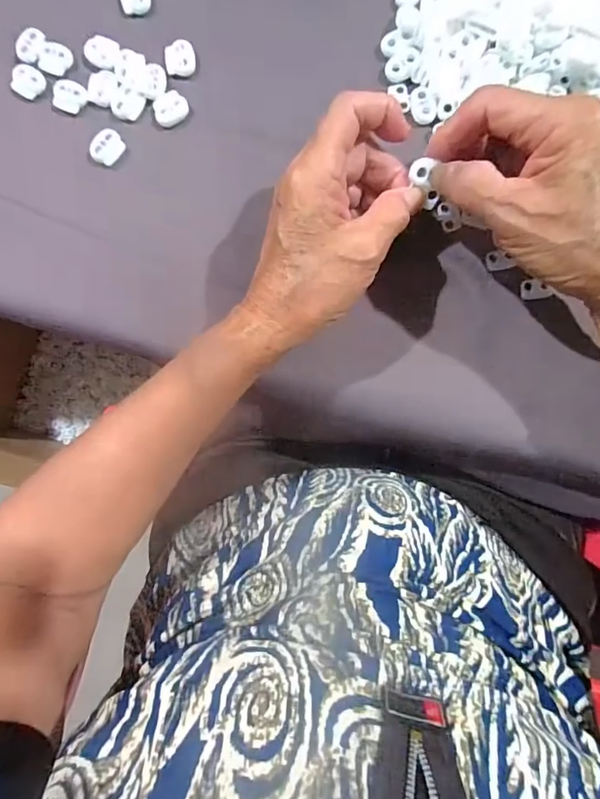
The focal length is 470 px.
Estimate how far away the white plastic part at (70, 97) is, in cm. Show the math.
Edge pixels: (52, 97), (88, 97)
Physical size ~ 2.3 cm
Apparent size = 88 - 52 = 36 px
Depth = focal length * physical size / apparent size = 470 * 2.3 / 36 = 30.0 cm
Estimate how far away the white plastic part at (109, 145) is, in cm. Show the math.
Edge pixels: (93, 161), (120, 135)
Physical size ~ 2.4 cm
Apparent size = sqrt((120 - 93)**2 + (161 - 135)**2) = 37 px
Depth = focal length * physical size / apparent size = 470 * 2.4 / 37 = 30.5 cm
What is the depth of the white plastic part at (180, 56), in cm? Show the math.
Edge pixels: (180, 39), (180, 78)
Physical size ~ 2.5 cm
Apparent size = 78 - 39 = 39 px
Depth = focal length * physical size / apparent size = 470 * 2.5 / 39 = 30.1 cm
